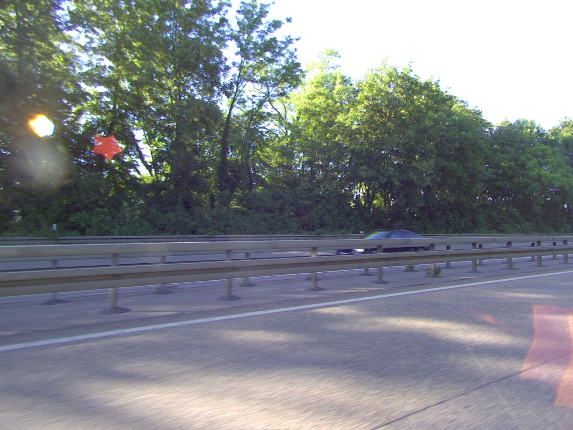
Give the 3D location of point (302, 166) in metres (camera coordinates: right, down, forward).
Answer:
(1.58, -4.75, 36.41)

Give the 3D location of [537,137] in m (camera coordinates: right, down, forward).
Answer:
(31.46, -9.38, 45.23)

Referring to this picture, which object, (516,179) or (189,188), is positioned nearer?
(189,188)

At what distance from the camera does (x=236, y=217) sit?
24.5 m

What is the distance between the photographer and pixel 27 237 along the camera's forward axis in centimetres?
1592

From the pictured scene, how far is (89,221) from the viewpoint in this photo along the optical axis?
19.6 meters

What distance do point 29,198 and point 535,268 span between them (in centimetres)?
2232

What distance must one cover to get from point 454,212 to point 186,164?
27.0m

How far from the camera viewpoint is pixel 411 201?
29511 millimetres

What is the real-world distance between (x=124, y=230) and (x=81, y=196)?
2.86m

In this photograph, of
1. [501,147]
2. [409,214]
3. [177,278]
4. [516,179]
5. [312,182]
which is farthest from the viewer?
[501,147]

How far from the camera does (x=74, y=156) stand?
2251 centimetres

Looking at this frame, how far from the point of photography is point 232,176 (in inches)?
1101

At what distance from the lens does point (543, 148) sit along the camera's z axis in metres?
40.4

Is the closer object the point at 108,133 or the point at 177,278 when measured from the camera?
the point at 177,278

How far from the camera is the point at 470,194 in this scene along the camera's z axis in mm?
41443

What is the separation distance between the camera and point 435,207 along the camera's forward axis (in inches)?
1364

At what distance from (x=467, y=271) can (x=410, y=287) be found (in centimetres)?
374

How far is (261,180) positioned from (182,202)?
22.1 ft

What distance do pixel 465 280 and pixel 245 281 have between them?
521 cm

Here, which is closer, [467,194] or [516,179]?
[467,194]

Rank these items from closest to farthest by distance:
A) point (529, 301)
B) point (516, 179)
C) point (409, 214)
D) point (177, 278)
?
point (177, 278) → point (529, 301) → point (409, 214) → point (516, 179)

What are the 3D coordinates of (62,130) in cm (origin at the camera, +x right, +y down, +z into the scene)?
(-1097, -397, 1699)
